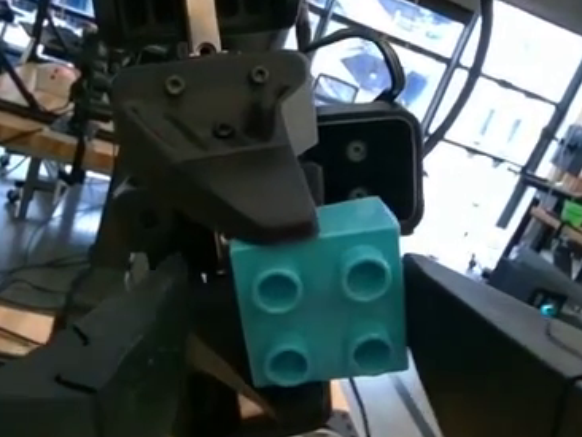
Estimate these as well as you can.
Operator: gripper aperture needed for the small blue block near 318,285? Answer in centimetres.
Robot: 3.0 centimetres
